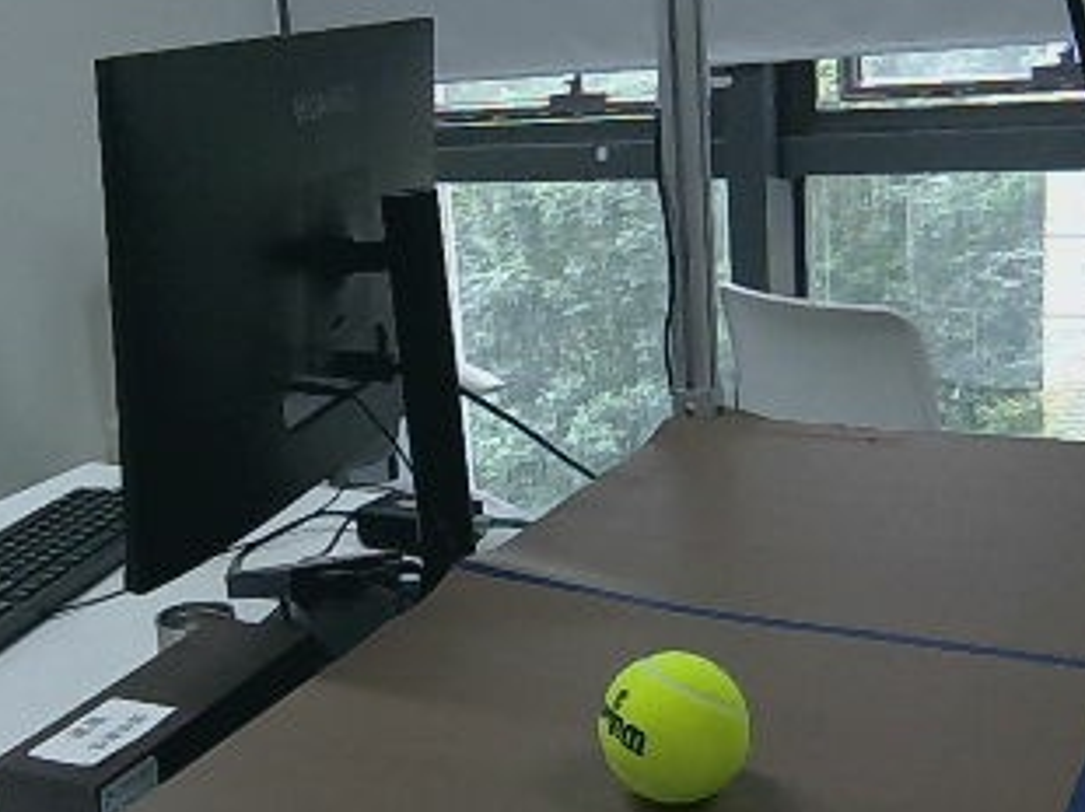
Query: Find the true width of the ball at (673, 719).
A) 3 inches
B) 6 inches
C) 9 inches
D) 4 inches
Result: A) 3 inches
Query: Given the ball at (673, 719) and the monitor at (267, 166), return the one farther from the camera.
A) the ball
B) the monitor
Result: B) the monitor
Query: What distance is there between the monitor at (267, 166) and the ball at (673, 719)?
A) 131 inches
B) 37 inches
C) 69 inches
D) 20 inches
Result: D) 20 inches
